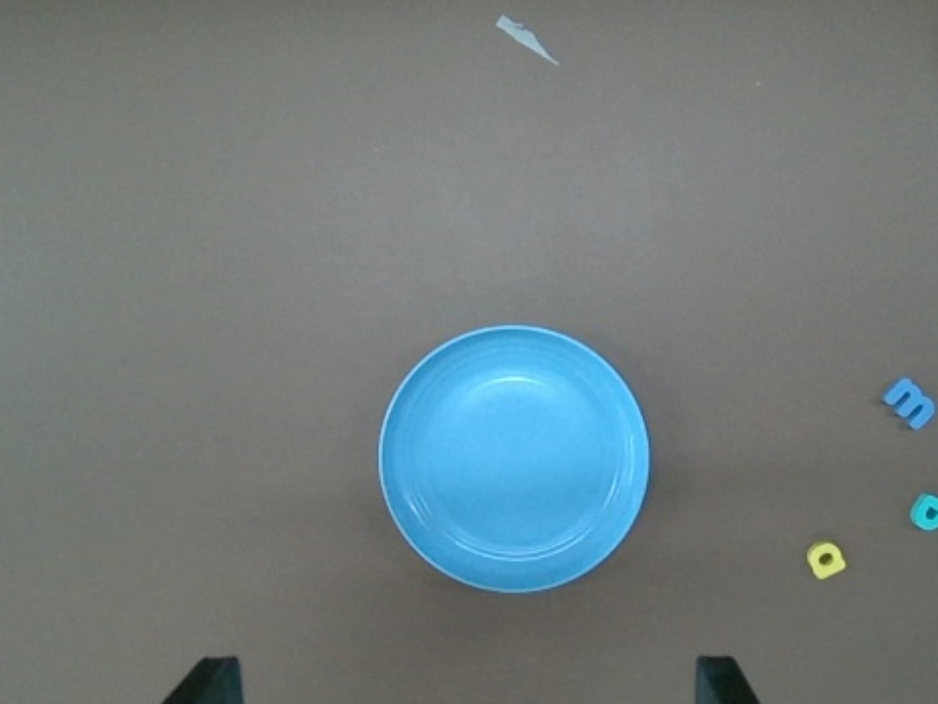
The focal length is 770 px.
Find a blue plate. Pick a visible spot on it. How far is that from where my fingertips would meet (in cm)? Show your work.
Where the fingertips would meet: pixel (471, 673), depth ≈ 16.4 cm
Blue plate: pixel (514, 463), depth ≈ 58.1 cm
Ahead = object depth - fingertip depth = 58.1 - 16.4 = 41.7 cm
Right of the fingertips ≈ 0.6 cm
Down from the fingertips ≈ -0.2 cm
Total distance = √(ahead² + right² + down²) = √(41.7² + 0.6² + (-0.2)²) = 41.7 cm
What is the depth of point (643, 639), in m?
0.595
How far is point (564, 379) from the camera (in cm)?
57.5
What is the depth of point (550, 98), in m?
0.565
